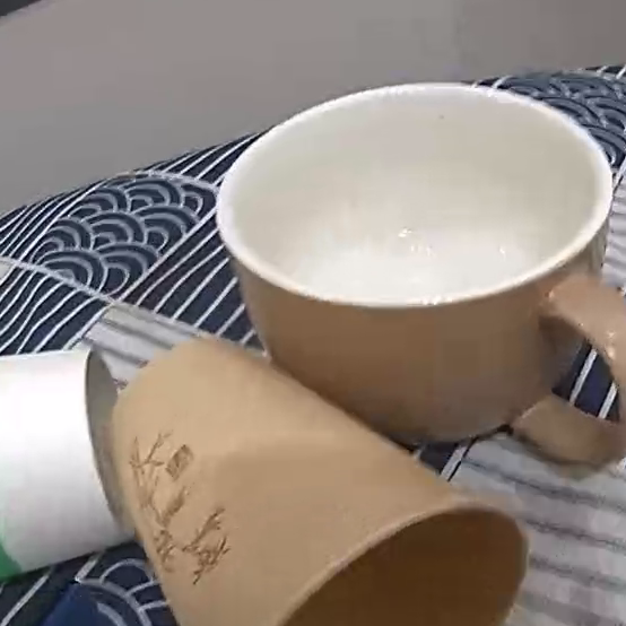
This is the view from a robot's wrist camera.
The tan ceramic mug at (x=411, y=235) is approximately 8.3 cm in width.
The depth of the kraft cup at (x=329, y=541) is 10.6 cm.
The z-distance from the camera to the tan ceramic mug at (x=411, y=235) is 20.7 cm.
The segment joining the kraft cup at (x=329, y=541) and the tan ceramic mug at (x=411, y=235) has a length of 12.4 cm.
